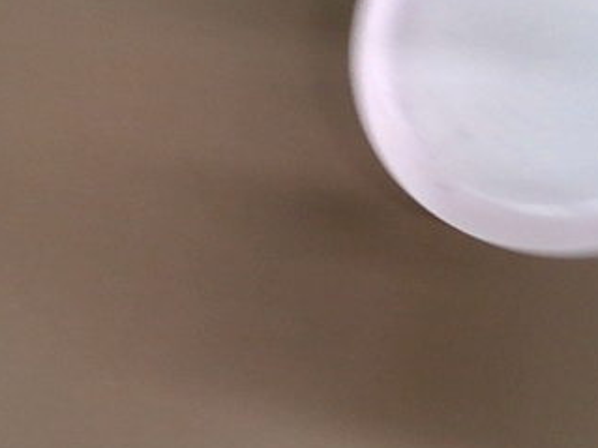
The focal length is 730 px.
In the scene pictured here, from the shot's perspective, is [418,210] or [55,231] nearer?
[418,210]

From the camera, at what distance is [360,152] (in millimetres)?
368

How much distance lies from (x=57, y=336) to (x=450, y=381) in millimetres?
243

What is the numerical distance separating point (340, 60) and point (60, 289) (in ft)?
0.73

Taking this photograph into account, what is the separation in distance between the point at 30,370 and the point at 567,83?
0.36 m

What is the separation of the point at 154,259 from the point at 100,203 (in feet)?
0.15

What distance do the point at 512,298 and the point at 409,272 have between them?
0.05 meters

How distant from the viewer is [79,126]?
388 mm

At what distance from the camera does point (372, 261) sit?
0.39 m

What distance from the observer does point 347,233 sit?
38.8 cm

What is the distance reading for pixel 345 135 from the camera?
0.36m

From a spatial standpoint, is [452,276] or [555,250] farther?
[452,276]

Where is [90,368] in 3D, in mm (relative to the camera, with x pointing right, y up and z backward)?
(-135, -94, -459)

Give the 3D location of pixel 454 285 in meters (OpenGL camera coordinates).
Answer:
(0.081, -0.033, -0.389)

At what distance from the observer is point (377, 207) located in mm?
378

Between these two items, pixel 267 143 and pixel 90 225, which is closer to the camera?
pixel 267 143

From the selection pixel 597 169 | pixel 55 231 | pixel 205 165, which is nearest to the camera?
pixel 597 169

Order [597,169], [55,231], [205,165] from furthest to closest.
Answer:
[55,231] > [205,165] > [597,169]

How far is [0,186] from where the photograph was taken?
0.41 metres

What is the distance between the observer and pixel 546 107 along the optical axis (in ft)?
1.12

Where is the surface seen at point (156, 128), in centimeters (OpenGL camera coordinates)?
(-7.6, 5.1, -38.1)

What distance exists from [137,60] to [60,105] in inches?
2.10

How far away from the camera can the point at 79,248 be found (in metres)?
0.42
